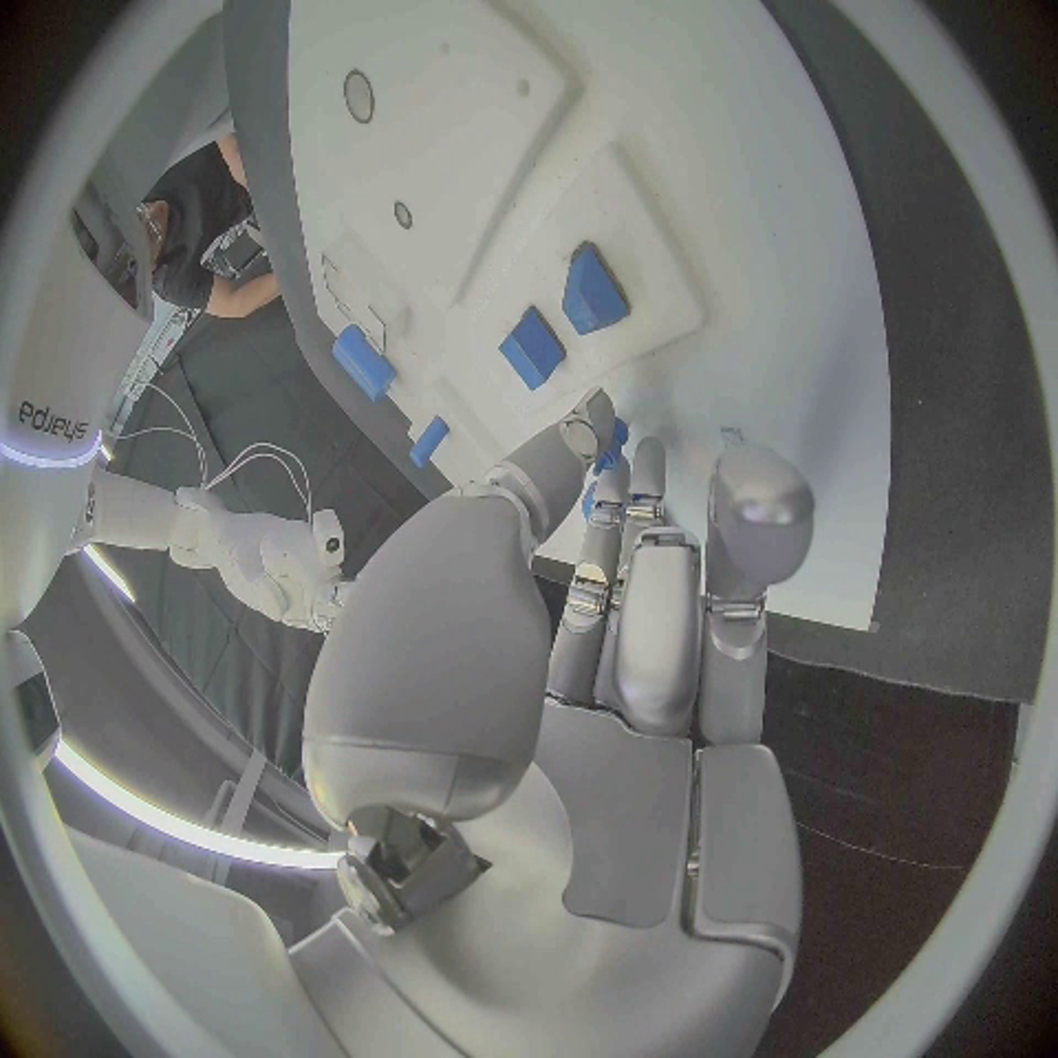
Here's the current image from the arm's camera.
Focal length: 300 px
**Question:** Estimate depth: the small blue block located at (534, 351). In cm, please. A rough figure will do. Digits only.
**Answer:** 11

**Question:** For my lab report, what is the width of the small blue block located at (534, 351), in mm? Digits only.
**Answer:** 19

